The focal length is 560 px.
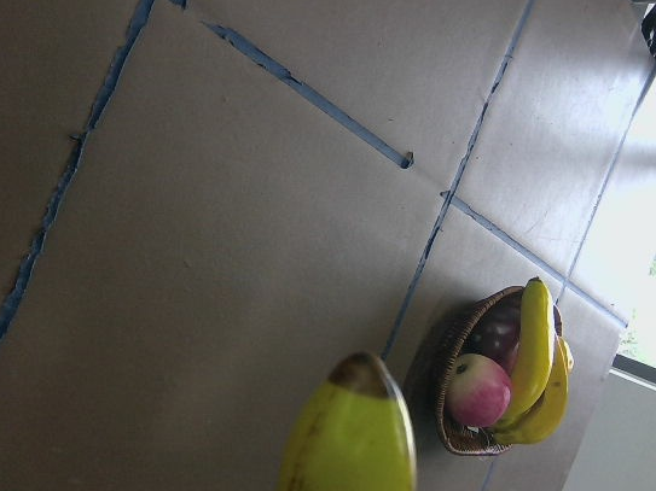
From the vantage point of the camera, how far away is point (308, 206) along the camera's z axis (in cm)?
48.8

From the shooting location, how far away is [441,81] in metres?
0.569

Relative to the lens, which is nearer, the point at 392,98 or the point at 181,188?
the point at 181,188

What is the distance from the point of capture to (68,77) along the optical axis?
32.6cm

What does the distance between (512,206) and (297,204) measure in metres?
0.373

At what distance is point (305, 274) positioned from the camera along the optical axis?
506 millimetres

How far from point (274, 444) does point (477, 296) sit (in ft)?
1.113

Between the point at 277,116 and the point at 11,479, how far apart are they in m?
0.315

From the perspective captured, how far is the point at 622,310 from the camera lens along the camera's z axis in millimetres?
1171

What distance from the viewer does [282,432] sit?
0.538 metres

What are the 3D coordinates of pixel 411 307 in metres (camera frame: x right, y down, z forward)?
(0.094, 0.069, 0.637)

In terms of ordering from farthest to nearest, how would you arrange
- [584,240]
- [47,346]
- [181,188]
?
[584,240] → [181,188] → [47,346]

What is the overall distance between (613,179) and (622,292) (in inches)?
11.89

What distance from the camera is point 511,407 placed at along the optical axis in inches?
26.92

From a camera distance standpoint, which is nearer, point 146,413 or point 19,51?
point 19,51

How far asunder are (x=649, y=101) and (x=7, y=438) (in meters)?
1.051

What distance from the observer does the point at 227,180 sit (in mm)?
422

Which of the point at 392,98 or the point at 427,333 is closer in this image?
the point at 392,98

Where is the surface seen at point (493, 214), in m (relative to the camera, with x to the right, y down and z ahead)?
(0.207, -0.039, 0.709)

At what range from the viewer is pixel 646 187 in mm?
1081

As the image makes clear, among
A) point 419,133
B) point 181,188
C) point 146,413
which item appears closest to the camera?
point 181,188

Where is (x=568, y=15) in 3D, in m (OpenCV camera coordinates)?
(0.303, -0.291, 0.711)

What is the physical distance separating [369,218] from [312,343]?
0.131 m
